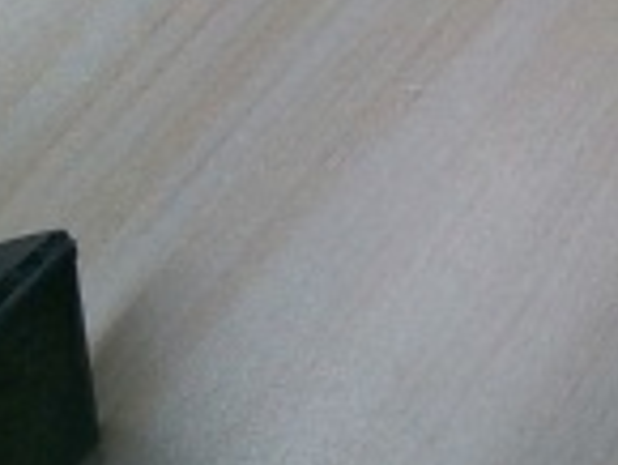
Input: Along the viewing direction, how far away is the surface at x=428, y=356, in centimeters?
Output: 11.1 centimeters
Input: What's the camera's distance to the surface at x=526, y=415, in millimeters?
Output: 107 millimeters
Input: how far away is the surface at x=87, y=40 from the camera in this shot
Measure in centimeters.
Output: 13.5 centimeters
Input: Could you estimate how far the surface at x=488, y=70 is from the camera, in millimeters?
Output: 126 millimeters
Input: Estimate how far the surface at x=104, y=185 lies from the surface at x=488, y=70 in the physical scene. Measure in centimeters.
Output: 5.4 centimeters
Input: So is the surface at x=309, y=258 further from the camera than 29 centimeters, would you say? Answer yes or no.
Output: No
